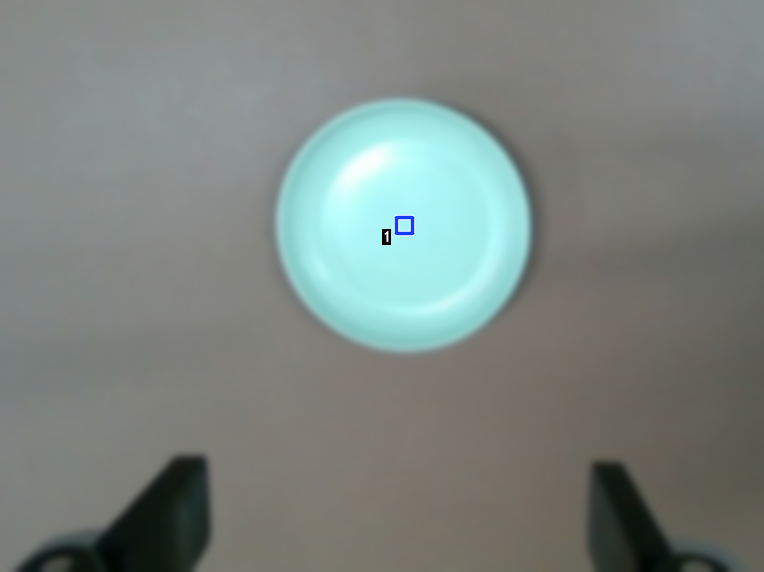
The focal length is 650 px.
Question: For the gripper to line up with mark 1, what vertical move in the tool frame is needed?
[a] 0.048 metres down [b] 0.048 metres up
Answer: b

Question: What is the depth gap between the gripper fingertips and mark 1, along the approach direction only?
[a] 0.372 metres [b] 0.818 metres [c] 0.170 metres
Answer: a

